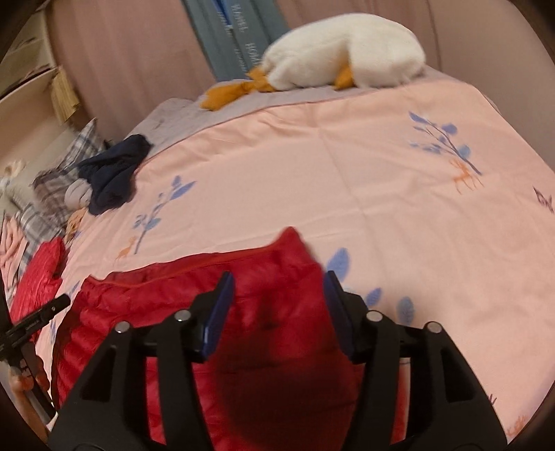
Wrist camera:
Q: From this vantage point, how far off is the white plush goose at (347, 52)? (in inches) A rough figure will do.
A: 15 inches
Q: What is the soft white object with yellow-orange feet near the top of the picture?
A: A plush toy
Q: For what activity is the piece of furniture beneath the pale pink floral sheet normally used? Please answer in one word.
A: Sleeping
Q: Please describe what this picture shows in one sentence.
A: Black grippers are positioned over a shiny red fabric item on a bed with a pale pink, floral-patterned sheet, with a white plush toy and a dark folded cloth farther back.
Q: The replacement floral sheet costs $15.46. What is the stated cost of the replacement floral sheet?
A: The replacement floral sheet costs $15.46.
